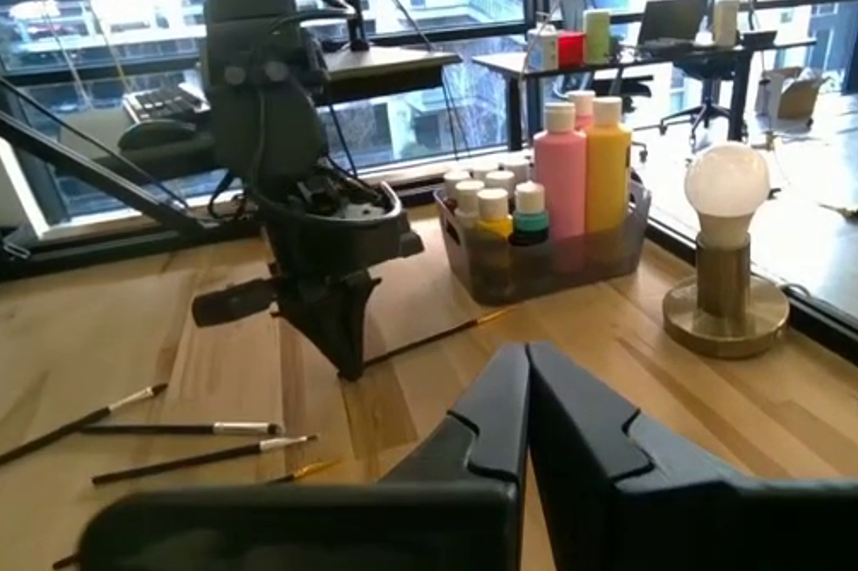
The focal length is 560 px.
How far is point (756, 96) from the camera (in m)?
3.813
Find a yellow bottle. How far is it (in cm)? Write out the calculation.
Position in the image: (609, 135)
Edge pixels: (607, 98), (610, 229)
Size in pixels = √((610 − 607)² + (229 − 98)²) = 131 px
Physical size ≈ 12.5 cm
Distance from the camera = focal length × physical size / size in pixels = 560 × 12.5 / 131 = 53.4 cm
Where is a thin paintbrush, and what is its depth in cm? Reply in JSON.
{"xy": [35, 445], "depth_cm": 38.6}
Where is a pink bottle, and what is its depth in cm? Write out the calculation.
Position in the image: (559, 144)
Edge pixels: (559, 103), (559, 238)
Size in pixels = 238 − 103 = 135 px
Physical size ≈ 12.6 cm
Distance from the camera = focal length × physical size / size in pixels = 560 × 12.6 / 135 = 52.3 cm
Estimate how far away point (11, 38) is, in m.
2.910
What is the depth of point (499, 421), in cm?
7.2
